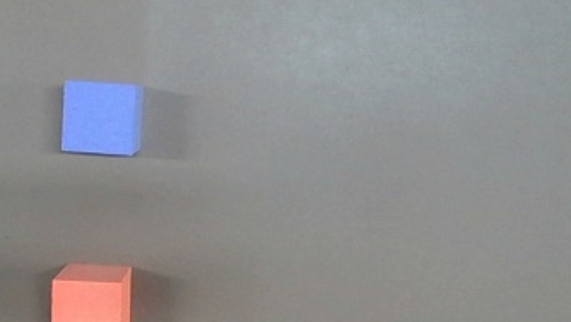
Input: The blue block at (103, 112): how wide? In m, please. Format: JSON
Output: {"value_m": 0.066}
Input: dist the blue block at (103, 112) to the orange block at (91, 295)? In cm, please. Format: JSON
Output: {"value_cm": 16.3}
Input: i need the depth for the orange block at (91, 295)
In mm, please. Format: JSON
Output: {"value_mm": 588}
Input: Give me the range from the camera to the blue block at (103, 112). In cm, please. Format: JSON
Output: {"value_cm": 56.2}
